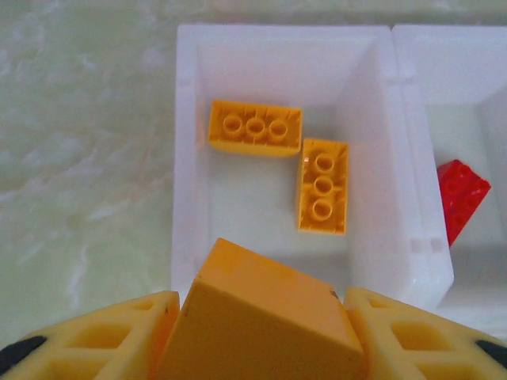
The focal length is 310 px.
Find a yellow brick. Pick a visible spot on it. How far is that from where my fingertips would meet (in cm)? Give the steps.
Where the fingertips would meet: at (257, 287), depth ≈ 9.5 cm
Yellow brick: at (263, 130), depth ≈ 21.6 cm
Ahead = object depth - fingertip depth = 21.6 - 9.5 = 12.1 cm
Right of the fingertips ≈ 0.6 cm
Down from the fingertips ≈ -7.1 cm
Straight-line distance = sqrt(ahead^2 + right^2 + down^2) = sqrt(12.1^2 + 0.6^2 + (-7.1)^2) = 14.0 cm
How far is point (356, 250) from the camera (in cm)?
20.8
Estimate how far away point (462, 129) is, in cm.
24.8
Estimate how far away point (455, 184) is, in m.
0.215
